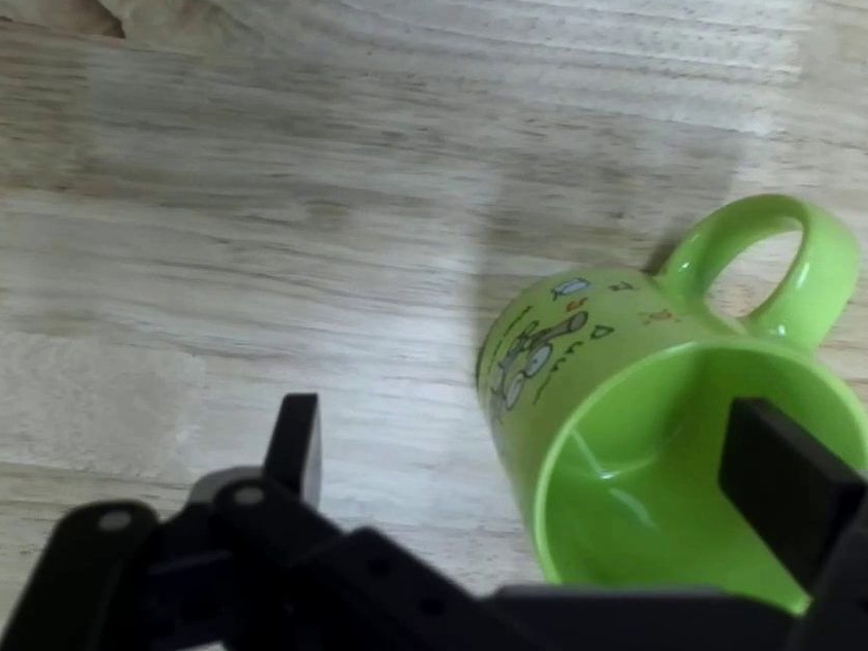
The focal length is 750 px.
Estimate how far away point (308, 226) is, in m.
0.259
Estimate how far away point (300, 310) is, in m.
0.267
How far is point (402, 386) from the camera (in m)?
0.276
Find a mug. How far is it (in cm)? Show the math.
Location: (616, 367)
Opposite edges: (490, 426), (854, 396)
Span in the image = √((854 − 490)² + (426 − 396)²) = 365 px
Physical span ≈ 9.4 cm
Depth = focal length × physical span ÷ span in the image = 750 × 9.4 ÷ 365 = 19.3 cm
